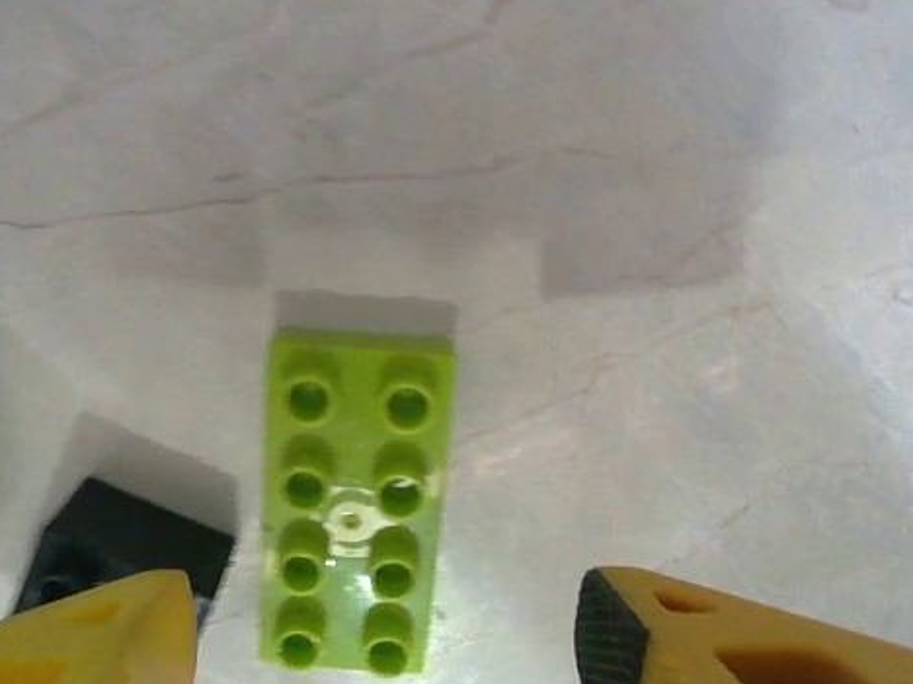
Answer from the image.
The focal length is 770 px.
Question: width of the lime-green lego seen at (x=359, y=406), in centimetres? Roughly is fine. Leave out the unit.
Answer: 3

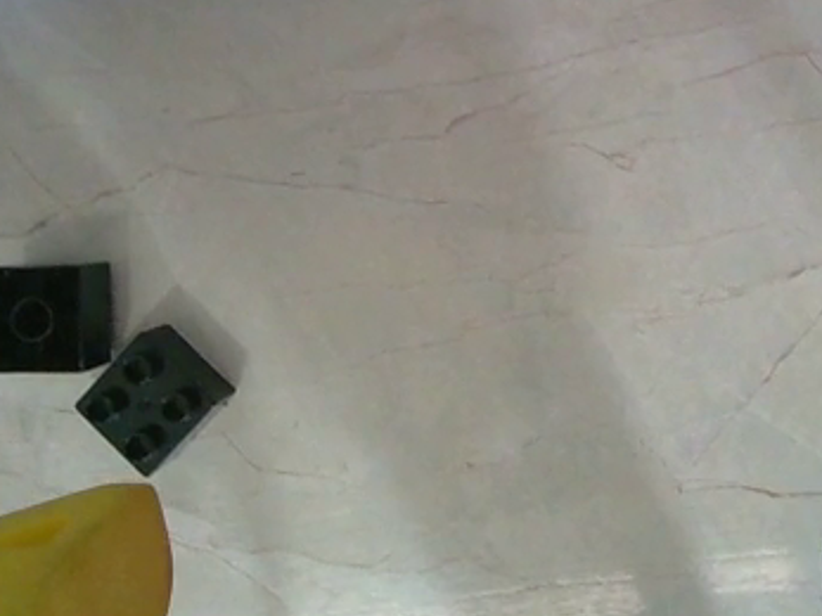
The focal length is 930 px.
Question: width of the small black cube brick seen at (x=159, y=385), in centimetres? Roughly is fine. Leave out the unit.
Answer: 4

